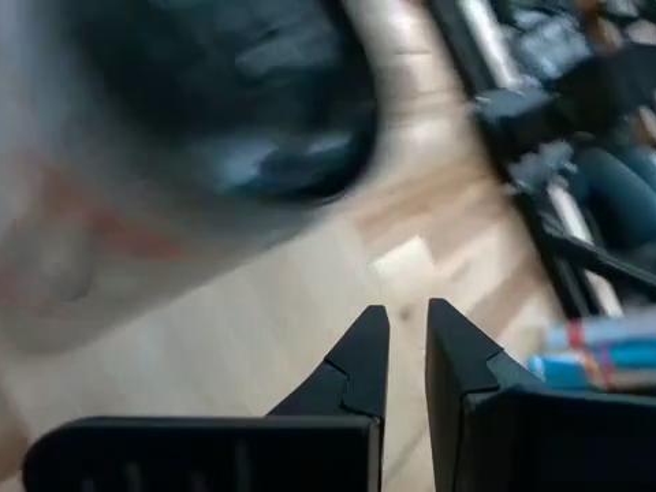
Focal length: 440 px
<question>Work out how far point (96, 364) is from the camera's viewpoint.</question>
<answer>About 0.179m</answer>
<question>How much farther from the camera is point (509, 336) than point (398, 377)?</question>
<answer>About 0.180m</answer>
<question>Can you estimate how far point (491, 222) is from point (32, 306)?</question>
<answer>About 0.458m</answer>
<question>Who is nearer to the camera, point (298, 366) or point (32, 306)?</question>
<answer>Point (32, 306)</answer>
<question>Relative to the camera, is point (470, 28) farther off than point (491, 222)? (yes/no)</question>
<answer>Yes</answer>
